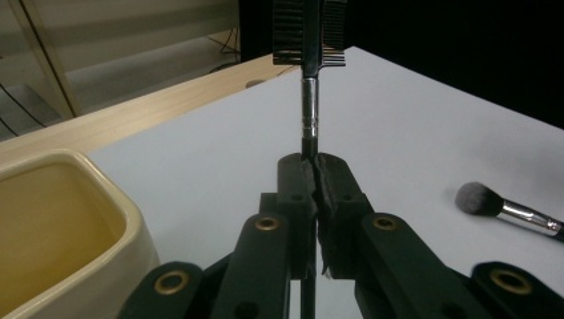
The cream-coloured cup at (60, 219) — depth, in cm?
16.3 cm
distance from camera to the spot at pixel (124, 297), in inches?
4.9 in
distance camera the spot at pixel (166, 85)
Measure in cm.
168.2 cm
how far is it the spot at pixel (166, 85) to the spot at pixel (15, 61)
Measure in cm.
70.4 cm
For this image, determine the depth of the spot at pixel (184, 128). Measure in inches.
13.5 in
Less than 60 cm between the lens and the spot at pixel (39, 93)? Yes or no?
no
